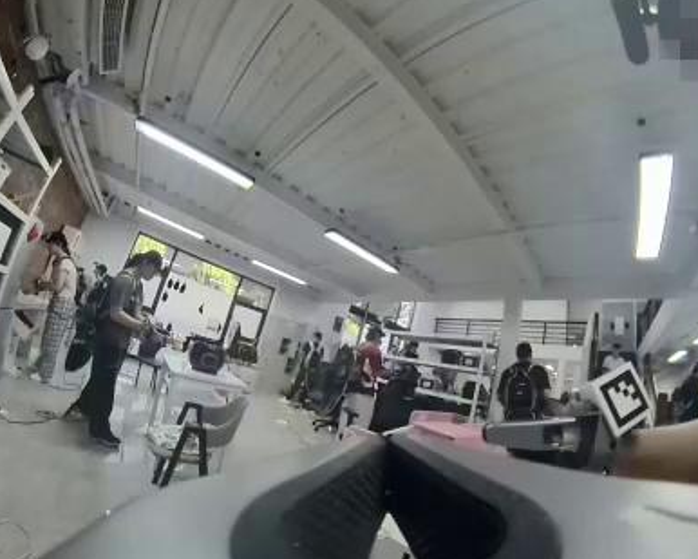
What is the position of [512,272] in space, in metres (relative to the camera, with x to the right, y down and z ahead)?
(2.341, -0.136, 3.507)

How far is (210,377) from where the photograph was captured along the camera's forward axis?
76.10 inches

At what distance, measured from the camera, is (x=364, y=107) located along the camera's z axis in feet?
6.134

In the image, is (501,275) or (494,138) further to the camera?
(501,275)

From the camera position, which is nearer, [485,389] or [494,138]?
[494,138]

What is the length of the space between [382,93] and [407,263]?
284.8cm

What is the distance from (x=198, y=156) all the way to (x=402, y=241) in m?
2.615

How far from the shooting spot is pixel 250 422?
3.428 meters

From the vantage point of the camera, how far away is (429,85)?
153.9 centimetres

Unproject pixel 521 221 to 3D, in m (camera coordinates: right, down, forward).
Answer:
(1.758, -0.627, 2.464)

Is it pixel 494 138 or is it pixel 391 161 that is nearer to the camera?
pixel 494 138

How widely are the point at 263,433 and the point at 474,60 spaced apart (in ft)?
13.826

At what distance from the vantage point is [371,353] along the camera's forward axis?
2.996 meters

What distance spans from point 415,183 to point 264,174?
1647mm

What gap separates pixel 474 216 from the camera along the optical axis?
2.680 meters

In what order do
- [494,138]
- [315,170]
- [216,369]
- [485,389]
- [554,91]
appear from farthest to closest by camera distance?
1. [485,389]
2. [315,170]
3. [216,369]
4. [494,138]
5. [554,91]

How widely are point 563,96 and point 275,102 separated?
2052 mm

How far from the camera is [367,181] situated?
2698 mm

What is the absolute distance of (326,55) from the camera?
152.6 cm

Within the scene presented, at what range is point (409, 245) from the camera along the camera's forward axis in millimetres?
3716

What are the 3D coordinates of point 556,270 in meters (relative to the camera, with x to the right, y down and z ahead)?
(2.749, -0.168, 3.051)

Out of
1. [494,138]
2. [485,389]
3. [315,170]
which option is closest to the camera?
[494,138]

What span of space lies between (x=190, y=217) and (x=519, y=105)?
4514 mm
